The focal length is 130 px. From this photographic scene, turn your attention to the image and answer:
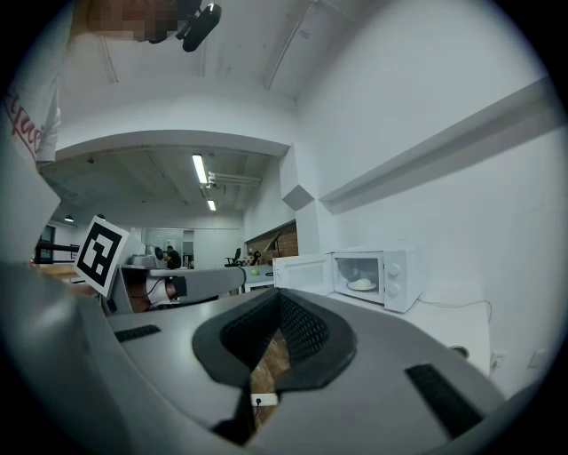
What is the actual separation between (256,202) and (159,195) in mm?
4841

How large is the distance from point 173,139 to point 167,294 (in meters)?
1.627

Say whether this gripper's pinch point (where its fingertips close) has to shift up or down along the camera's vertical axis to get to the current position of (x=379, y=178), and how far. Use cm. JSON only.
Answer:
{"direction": "up", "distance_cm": 37.2}

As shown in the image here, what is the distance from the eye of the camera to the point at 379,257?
0.505 metres

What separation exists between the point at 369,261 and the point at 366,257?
25.2 centimetres

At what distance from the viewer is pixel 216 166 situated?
3.324 m

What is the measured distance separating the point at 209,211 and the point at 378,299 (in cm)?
666.3

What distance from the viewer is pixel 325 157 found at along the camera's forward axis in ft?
3.657

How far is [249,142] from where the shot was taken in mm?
1266

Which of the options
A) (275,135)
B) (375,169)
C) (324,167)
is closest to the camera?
(375,169)

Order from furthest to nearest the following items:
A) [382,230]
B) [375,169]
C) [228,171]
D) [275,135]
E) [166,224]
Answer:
[166,224]
[228,171]
[275,135]
[382,230]
[375,169]

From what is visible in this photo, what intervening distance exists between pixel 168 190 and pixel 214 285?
21.012 ft

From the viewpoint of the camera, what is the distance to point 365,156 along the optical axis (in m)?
0.743

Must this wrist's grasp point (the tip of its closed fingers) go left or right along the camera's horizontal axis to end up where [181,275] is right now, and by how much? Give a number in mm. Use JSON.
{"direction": "left", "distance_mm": 81}

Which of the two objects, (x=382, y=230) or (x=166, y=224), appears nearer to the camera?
(x=382, y=230)

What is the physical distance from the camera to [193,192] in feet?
15.806

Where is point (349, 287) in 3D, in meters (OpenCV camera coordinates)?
(0.374, 0.364, 0.672)

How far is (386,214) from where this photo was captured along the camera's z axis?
0.768 m

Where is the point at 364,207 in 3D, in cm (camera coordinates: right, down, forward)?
(62.4, -12.1, 93.5)

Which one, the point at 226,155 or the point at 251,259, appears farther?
the point at 251,259

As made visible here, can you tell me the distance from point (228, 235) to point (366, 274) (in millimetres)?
5980

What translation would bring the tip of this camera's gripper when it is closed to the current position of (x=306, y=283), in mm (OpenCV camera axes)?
(137, 284, 592)

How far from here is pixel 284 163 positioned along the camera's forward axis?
150.3 cm

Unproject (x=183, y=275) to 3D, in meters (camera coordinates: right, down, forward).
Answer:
(-0.087, 0.046, 0.097)

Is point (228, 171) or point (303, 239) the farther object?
point (228, 171)

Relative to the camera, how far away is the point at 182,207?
5413mm

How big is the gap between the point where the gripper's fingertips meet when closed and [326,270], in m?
0.724
